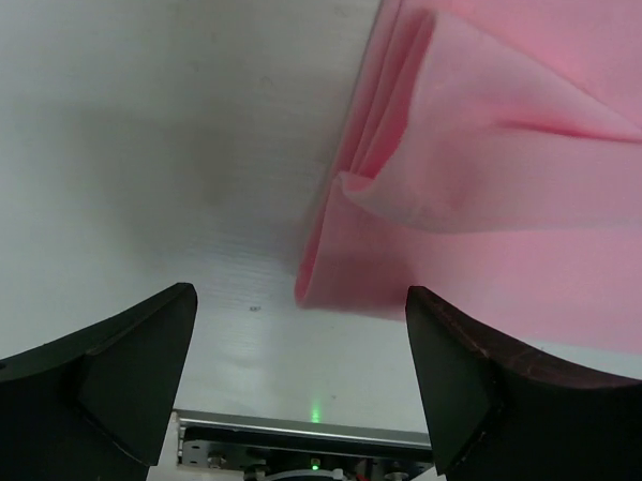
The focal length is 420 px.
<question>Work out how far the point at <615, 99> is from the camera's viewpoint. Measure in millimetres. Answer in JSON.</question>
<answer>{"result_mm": 115}</answer>
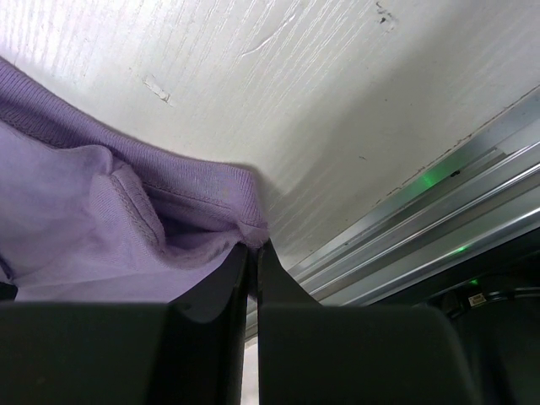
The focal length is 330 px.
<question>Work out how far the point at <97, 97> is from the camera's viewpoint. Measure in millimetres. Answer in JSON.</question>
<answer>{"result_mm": 115}</answer>
